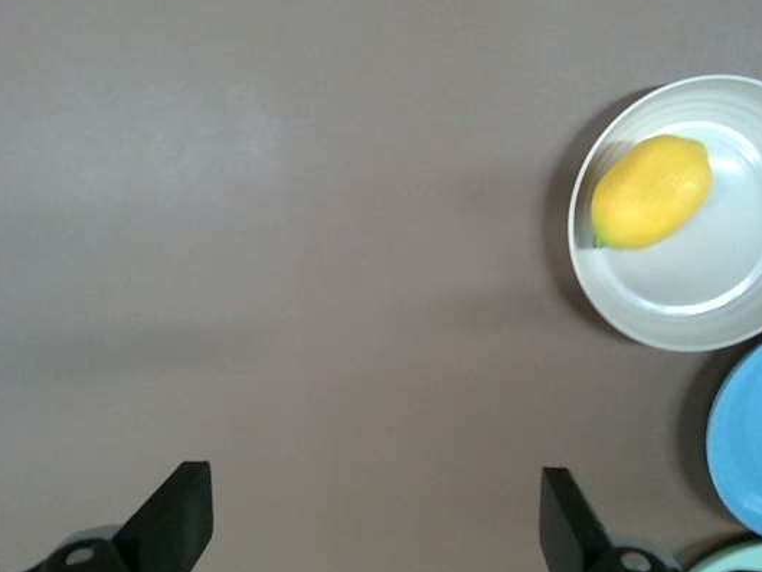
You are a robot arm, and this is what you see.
How far left/right must the TCP travel to sit in line with the lemon?
right by 165 mm
Measure how far the lemon sits above or below the gripper's centerline in the wrist view.
up by 104 mm
Depth estimate for the lemon, please.
360 mm
